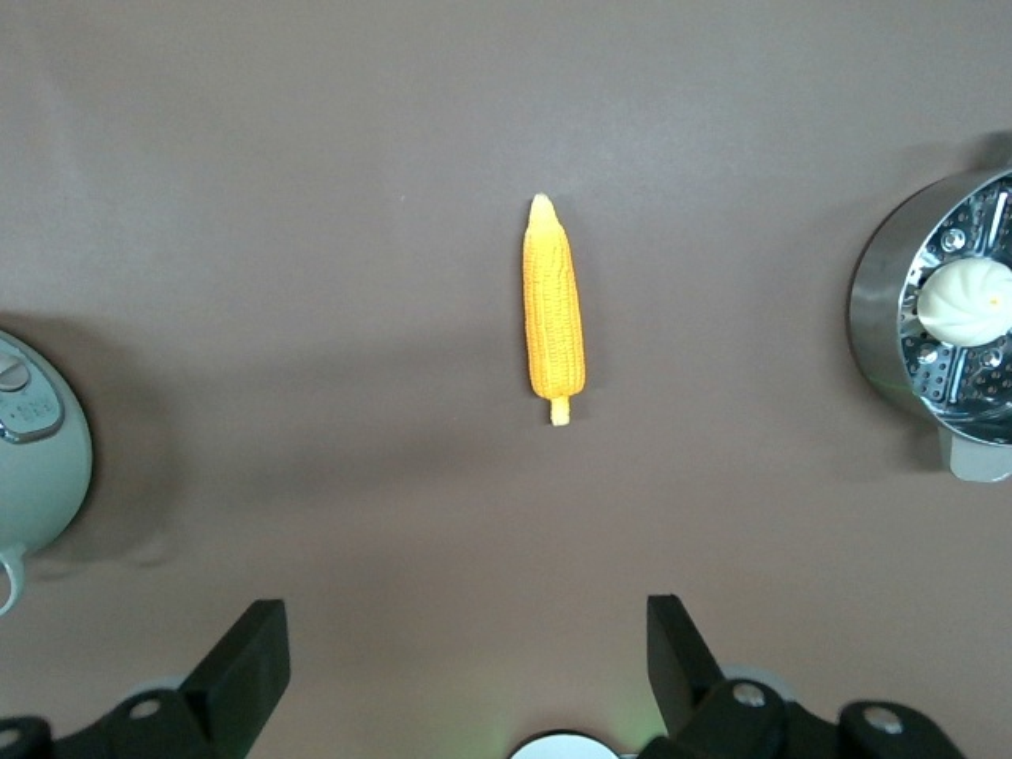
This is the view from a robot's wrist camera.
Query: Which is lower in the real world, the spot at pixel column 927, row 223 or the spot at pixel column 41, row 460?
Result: spot at pixel column 927, row 223
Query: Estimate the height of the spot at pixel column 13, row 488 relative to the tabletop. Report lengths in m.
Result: 0.113
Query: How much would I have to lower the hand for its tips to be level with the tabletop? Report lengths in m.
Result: 0.430
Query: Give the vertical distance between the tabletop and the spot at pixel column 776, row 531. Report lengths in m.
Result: 0.000
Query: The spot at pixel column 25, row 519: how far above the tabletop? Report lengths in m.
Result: 0.102
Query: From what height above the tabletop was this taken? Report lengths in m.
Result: 0.578
